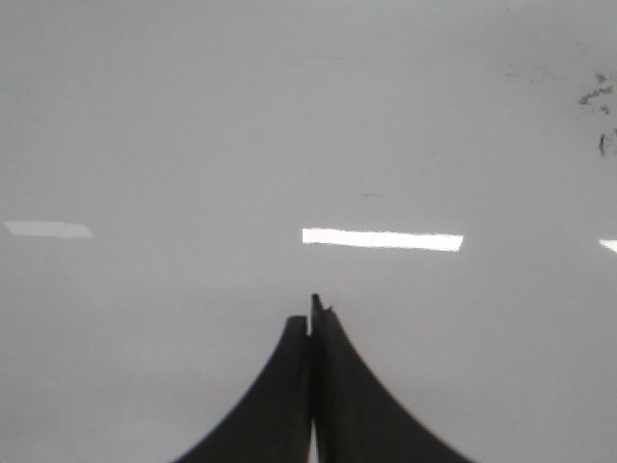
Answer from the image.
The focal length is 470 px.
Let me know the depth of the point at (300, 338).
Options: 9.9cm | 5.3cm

9.9cm

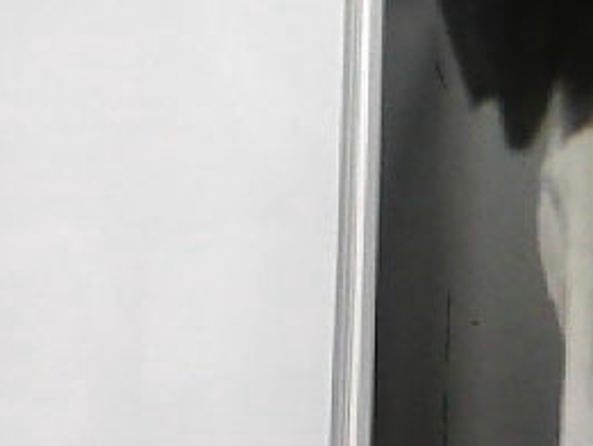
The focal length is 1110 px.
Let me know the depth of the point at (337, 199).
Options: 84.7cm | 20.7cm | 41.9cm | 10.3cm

41.9cm

